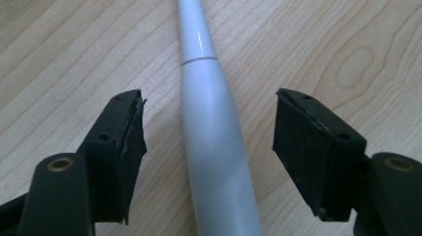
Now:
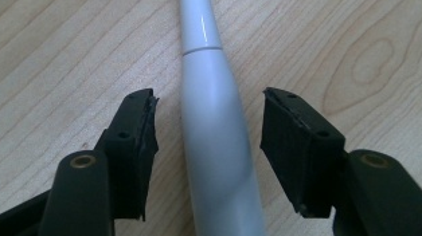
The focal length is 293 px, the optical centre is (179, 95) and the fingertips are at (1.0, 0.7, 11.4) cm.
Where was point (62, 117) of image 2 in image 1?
[75, 122]
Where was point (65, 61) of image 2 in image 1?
[77, 72]
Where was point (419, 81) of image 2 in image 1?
[399, 84]
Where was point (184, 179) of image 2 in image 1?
[186, 177]
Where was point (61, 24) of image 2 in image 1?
[73, 40]
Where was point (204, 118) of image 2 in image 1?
[202, 121]
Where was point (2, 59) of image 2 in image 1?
[21, 72]
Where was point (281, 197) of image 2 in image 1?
[275, 193]
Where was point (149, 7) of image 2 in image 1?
[152, 23]
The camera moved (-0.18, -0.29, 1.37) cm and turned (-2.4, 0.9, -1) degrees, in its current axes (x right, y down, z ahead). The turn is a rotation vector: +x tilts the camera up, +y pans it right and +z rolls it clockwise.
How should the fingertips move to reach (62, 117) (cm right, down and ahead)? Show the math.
In image 1: (75, 122)
Lens distortion: small
Corrected for the turn = (75, 122) rotated by (2.4, -0.9, 1) degrees = (70, 108)
Shift in y = 108 − 117 = -9 px, too small to triangulate
Estimated depth ≈ 12.1 cm
Right of the camera = (x − centre x) × depth ÷ focal length = (62 − 179) × 12.1 ÷ 293 = -4.8 cm
Down from the camera = (y − centre y) × depth ÷ focal length = (117 − 95) × 12.1 ÷ 293 = 0.9 cm
From the fingertips = (right, down, depth) − fingertips = (-4.8, 0.9, 12.1) − (1.0, 0.7, 11.4) = (-5.8, 0.2, 0.7) cm
Would closing now pinch that exact spot? no
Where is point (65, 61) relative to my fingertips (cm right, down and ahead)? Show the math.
In image 1: (77, 72)
Lens distortion: small
Corrected for the turn = (77, 72) rotated by (2.4, -0.9, 1) degrees = (72, 58)
Shift in x = 72 − 65 = 7 px, too small to triangulate
Estimated depth ≈ 12.4 cm
Right of the camera = (x − centre x) × depth ÷ focal length = (65 − 179) × 12.4 ÷ 293 = -4.8 cm
Down from the camera = (y − centre y) × depth ÷ focal length = (61 − 95) × 12.4 ÷ 293 = -1.4 cm
From the fingertips = (right, down, depth) − fingertips = (-4.8, -1.4, 12.4) − (1.0, 0.7, 11.4) = (-5.8, -2.1, 1.0) cm
Would closing now pinch that exact spot? no
